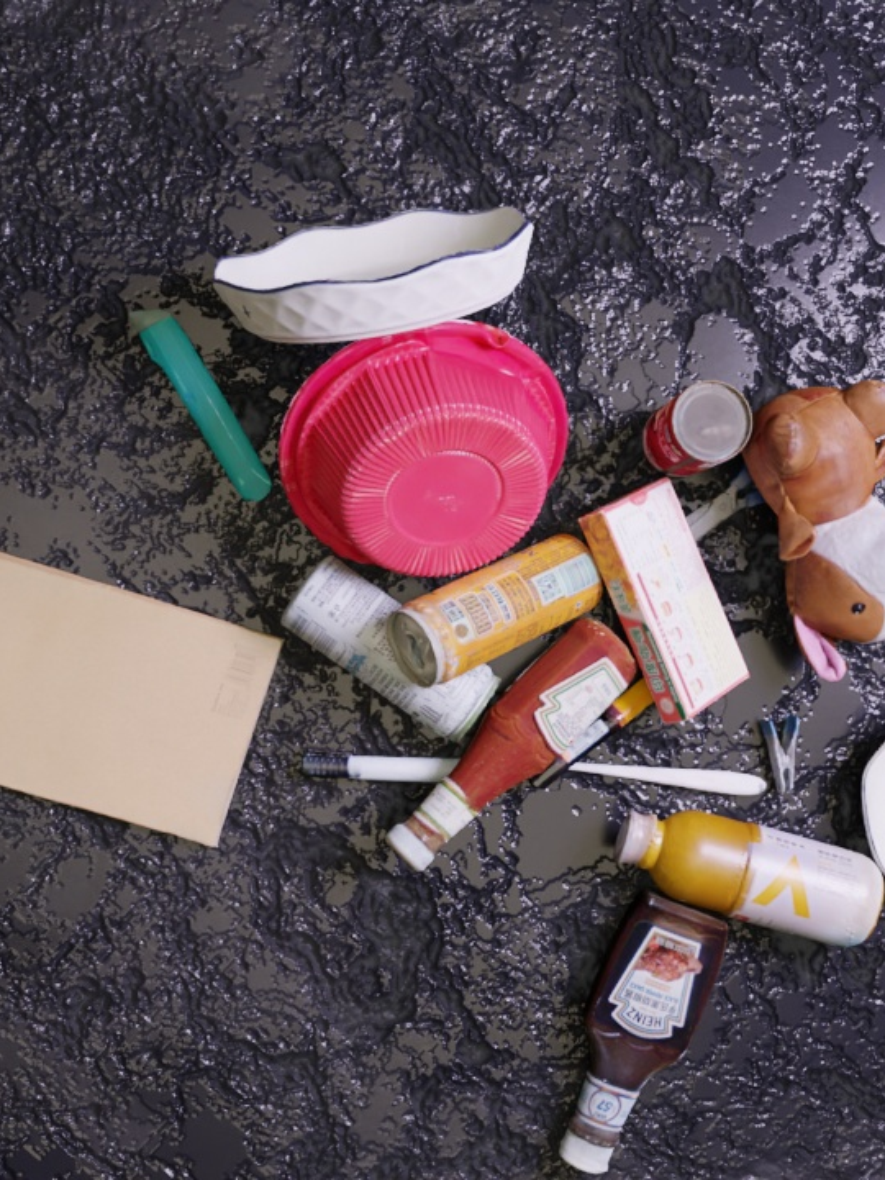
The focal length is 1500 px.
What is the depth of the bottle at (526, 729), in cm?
102.6
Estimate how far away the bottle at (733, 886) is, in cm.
106.2
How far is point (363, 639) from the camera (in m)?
0.99
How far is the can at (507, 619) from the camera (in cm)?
100.8
